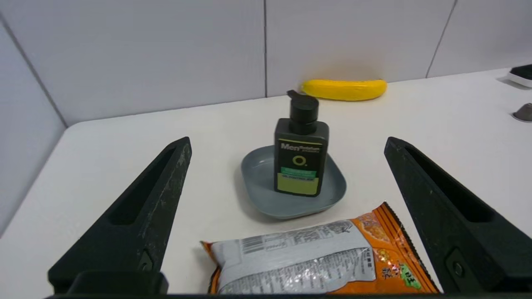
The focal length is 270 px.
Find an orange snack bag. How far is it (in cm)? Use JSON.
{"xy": [346, 256], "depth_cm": 24.3}
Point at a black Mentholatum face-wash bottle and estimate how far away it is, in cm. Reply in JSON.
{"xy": [301, 133], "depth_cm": 30.1}
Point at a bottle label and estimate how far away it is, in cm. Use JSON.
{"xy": [300, 153], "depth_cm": 31.4}
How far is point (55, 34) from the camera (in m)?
0.429
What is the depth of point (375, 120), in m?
0.506
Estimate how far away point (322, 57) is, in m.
0.553
